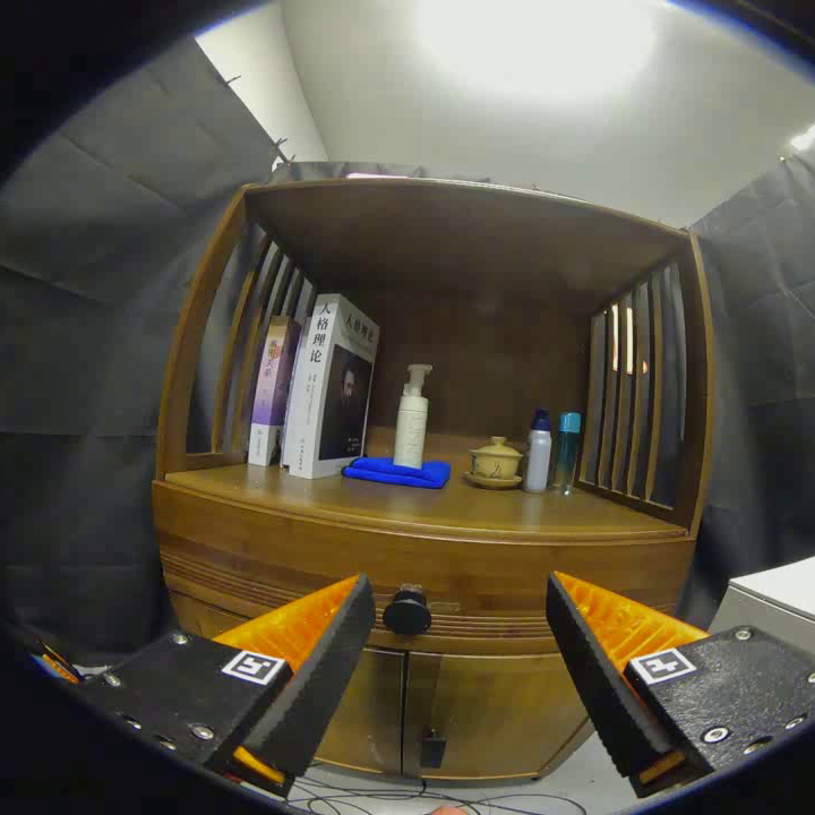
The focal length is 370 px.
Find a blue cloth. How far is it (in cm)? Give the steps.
Location: (366, 468)
Endpoints: (344, 469), (448, 475)
Apparent span = √((448 - 344)² + (475 - 469)²) = 104 px
Physical span ≈ 14.2 cm
Distance from the camera = focal length · physical span / apparent span = 370 · 14.2 / 104 = 50.5 cm
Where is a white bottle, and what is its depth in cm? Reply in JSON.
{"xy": [411, 403], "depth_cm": 54.2}
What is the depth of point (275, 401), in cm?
46.8
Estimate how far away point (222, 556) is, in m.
0.26
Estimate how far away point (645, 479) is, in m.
0.41
